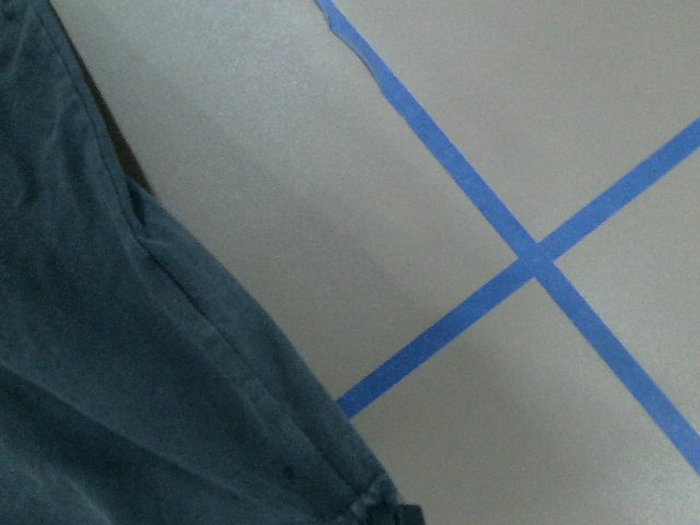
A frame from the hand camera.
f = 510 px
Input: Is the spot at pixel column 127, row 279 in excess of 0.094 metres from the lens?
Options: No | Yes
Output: Yes
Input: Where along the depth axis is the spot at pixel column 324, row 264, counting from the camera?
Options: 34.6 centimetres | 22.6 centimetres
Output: 22.6 centimetres
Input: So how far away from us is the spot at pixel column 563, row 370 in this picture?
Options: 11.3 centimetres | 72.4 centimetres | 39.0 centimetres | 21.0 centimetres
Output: 21.0 centimetres
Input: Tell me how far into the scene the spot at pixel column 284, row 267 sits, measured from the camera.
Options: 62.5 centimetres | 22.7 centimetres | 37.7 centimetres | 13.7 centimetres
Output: 22.7 centimetres
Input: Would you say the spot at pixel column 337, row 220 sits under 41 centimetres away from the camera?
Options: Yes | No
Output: Yes
